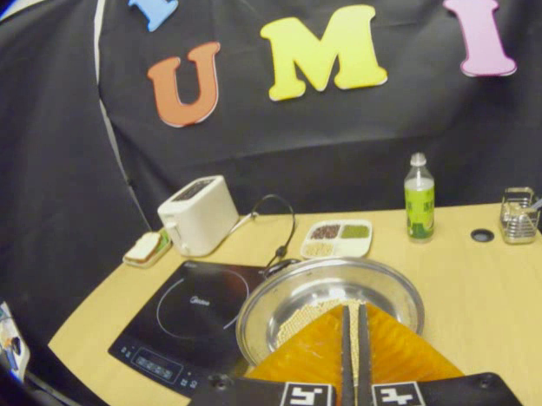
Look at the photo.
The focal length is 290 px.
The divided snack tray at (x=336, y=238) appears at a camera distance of 64.0 centimeters.
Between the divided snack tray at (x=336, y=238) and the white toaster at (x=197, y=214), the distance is 35.0 centimeters.
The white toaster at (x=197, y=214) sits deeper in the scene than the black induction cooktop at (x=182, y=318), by 24.9 centimeters.
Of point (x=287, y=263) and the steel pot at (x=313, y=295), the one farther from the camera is point (x=287, y=263).
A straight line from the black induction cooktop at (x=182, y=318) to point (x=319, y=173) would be 62.1 centimeters long.
